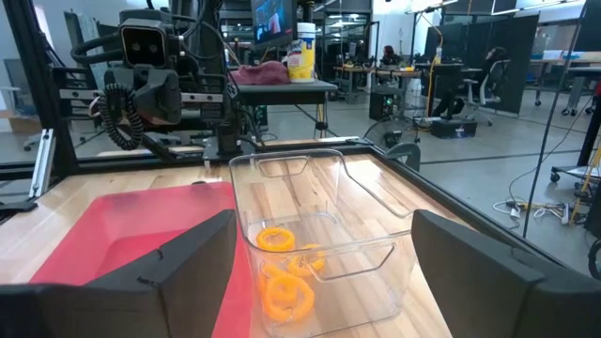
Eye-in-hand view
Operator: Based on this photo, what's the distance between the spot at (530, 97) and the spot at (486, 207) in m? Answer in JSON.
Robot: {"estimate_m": 4.50}
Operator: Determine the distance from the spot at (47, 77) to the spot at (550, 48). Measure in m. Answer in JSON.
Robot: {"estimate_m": 6.48}
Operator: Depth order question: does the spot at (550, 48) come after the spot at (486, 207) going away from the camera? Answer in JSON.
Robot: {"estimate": true}
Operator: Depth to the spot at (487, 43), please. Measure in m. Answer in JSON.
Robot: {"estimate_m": 4.65}
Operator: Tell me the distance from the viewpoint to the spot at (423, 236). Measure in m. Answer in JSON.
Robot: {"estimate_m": 0.10}
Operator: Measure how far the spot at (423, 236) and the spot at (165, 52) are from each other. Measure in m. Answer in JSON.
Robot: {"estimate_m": 0.35}
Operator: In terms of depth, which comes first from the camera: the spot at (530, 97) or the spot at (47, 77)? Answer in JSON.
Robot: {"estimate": "spot at (47, 77)"}
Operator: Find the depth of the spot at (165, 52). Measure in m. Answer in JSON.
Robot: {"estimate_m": 0.35}
